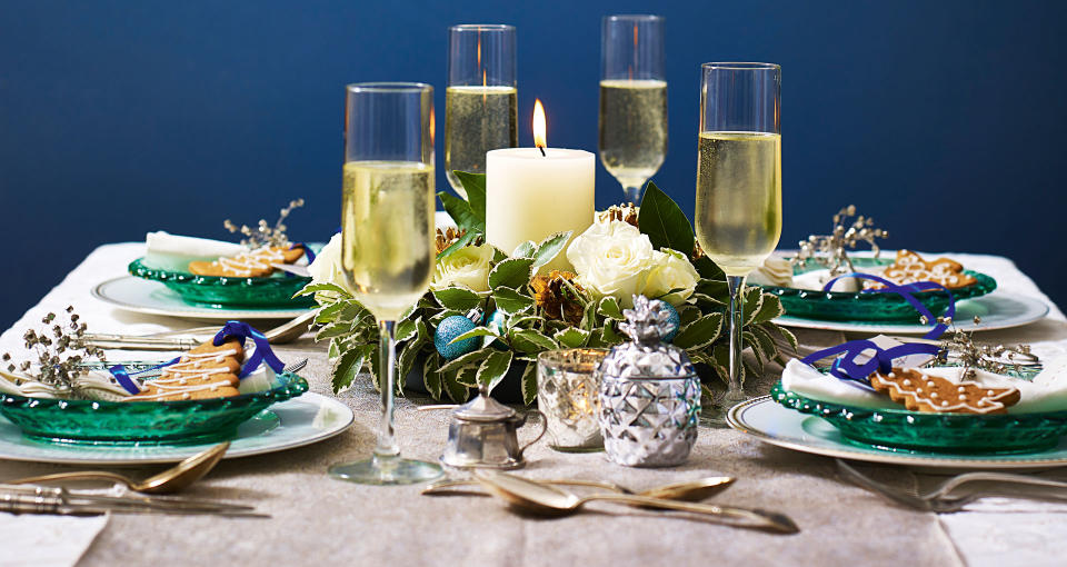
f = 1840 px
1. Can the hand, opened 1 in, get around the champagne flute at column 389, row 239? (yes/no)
no
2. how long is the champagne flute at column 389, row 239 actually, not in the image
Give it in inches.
9 in
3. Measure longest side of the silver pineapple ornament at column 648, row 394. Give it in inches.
4 in
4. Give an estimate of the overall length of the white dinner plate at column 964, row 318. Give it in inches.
9 in
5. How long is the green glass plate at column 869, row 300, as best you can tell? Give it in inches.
7 in
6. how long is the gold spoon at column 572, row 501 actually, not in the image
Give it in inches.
7 in
